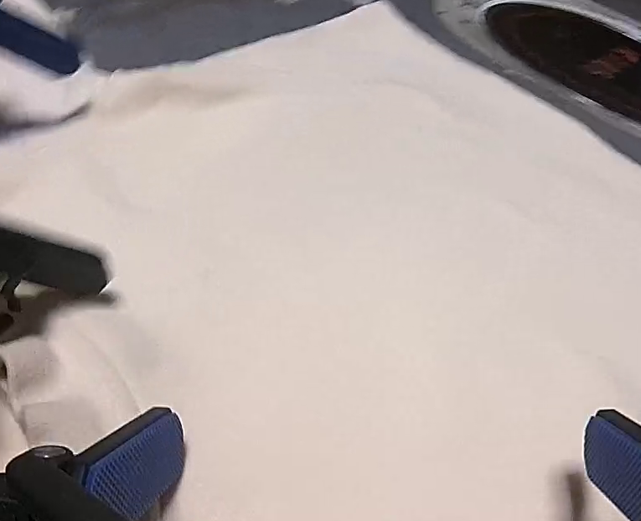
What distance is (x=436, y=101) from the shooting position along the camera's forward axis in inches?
12.66

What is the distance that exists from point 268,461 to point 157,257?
0.09 m

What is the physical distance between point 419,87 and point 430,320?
0.17m

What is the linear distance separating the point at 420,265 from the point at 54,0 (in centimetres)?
33.3

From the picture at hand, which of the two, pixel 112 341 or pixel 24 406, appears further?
pixel 112 341

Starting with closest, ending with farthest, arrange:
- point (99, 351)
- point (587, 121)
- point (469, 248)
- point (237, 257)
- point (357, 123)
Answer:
point (99, 351) < point (237, 257) < point (469, 248) < point (357, 123) < point (587, 121)

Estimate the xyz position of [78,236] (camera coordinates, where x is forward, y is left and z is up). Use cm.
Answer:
(21.3, 8.8, 0.9)

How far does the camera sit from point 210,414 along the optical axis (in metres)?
0.17

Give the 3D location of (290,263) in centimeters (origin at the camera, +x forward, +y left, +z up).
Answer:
(21.7, 1.1, -0.1)

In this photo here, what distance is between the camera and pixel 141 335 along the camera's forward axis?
0.18 meters

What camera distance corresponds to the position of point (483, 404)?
0.18m

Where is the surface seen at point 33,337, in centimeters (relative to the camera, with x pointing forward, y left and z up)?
(16.8, 8.5, -2.2)

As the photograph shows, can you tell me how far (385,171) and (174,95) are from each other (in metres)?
0.11

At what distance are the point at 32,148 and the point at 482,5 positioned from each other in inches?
16.12

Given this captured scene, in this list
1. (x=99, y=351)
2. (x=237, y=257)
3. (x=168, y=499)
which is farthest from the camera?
(x=237, y=257)

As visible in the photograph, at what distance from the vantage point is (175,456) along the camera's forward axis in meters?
0.14

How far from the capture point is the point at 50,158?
244mm

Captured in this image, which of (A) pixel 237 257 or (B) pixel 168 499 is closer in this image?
(B) pixel 168 499

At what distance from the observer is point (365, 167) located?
0.882 feet

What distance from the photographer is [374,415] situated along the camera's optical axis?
0.17 metres

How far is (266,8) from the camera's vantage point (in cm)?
41.1

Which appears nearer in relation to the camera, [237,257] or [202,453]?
[202,453]

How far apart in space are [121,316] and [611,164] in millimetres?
257
